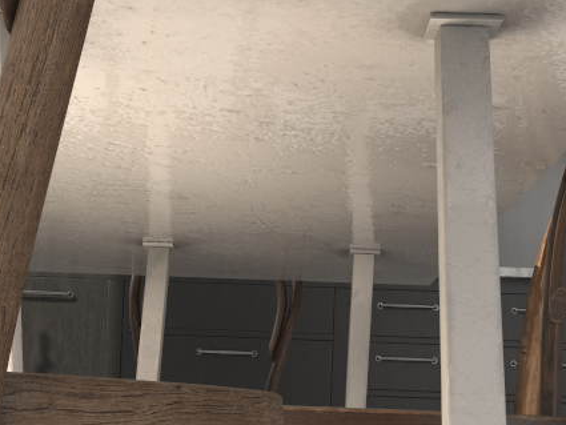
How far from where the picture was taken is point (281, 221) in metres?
1.87

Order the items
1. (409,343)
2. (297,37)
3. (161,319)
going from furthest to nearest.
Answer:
(409,343) → (161,319) → (297,37)

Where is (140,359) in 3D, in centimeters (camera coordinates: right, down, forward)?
(-25, 25, 202)

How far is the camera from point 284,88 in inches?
44.6

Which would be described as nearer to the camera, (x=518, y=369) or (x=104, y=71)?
(x=104, y=71)

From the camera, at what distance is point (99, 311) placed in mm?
3753

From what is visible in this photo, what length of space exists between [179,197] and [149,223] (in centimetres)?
24

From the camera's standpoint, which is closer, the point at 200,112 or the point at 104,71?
the point at 104,71

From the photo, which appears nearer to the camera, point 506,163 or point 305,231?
point 506,163

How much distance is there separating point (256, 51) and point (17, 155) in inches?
25.7

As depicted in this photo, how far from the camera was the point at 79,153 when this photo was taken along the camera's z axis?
1.44 m

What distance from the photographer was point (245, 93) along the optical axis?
3.79ft

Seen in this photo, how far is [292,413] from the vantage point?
3.29 feet

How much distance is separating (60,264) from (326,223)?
834 millimetres

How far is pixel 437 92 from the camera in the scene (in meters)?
0.92

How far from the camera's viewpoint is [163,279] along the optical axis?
2107 millimetres

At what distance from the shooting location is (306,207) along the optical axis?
5.69ft

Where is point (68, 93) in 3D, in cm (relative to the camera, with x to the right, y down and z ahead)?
(-7, -4, 40)

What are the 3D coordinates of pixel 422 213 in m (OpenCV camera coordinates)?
(0.21, 0.00, 1.76)

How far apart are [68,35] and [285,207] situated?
4.44 feet

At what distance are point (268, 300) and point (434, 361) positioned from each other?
560 millimetres

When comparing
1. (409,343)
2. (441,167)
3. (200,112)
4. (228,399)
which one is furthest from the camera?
(409,343)

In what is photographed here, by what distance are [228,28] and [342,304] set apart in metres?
2.83
